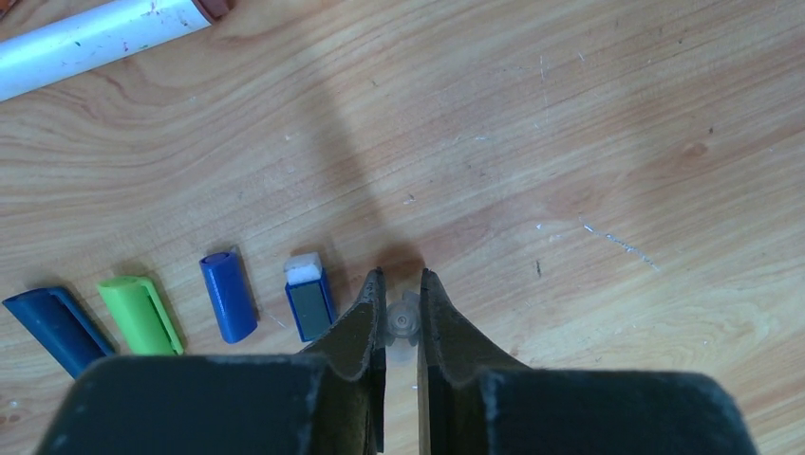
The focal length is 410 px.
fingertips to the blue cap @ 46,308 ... 4.7 inches.
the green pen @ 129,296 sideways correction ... Left 3.6 inches.
